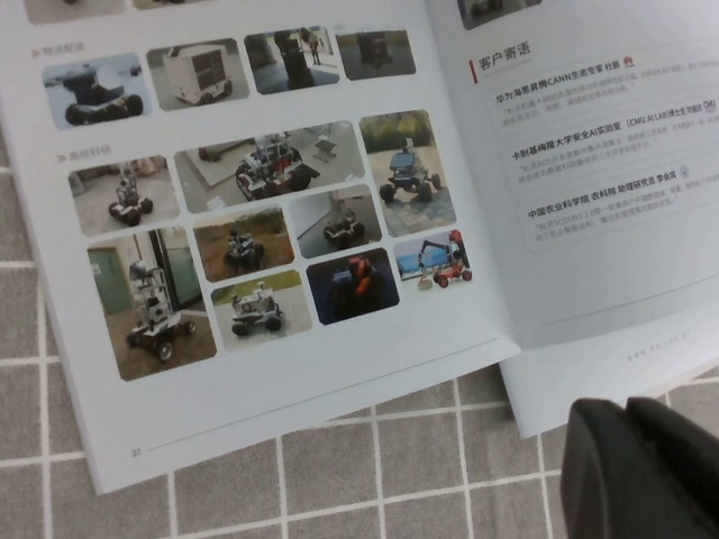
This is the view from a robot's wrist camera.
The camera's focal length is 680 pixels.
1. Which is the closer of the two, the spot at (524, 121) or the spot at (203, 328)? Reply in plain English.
Looking at the spot at (524, 121) and the spot at (203, 328), what sits nearer the lens is the spot at (203, 328).
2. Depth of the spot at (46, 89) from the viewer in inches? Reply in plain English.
The z-distance from the camera to the spot at (46, 89) is 11.5in.
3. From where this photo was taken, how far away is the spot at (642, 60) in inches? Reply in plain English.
The spot at (642, 60) has a depth from the camera of 14.1in.
